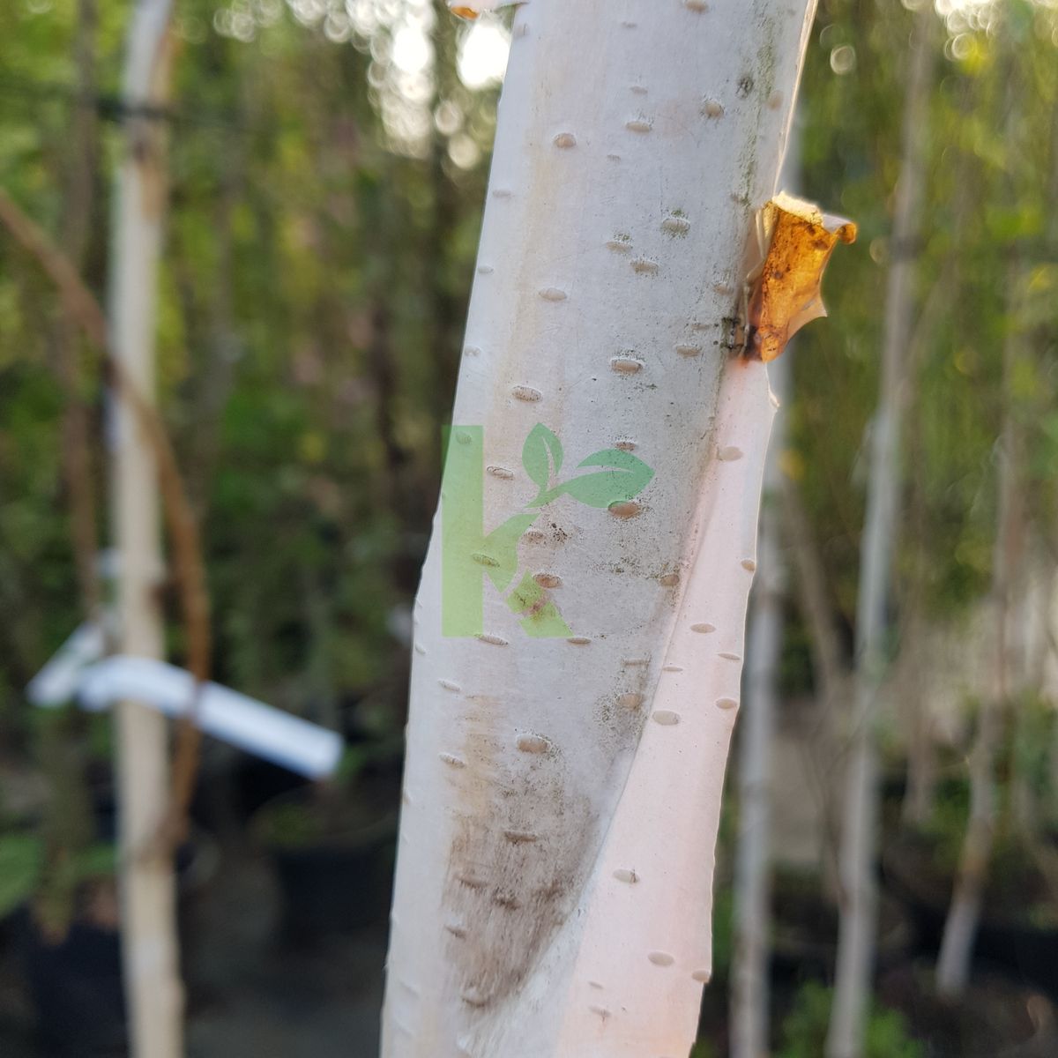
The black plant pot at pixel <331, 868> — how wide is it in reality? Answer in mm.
231
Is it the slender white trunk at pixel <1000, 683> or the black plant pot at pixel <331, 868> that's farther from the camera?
black plant pot
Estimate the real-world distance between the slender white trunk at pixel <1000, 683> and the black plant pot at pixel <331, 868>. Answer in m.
1.053
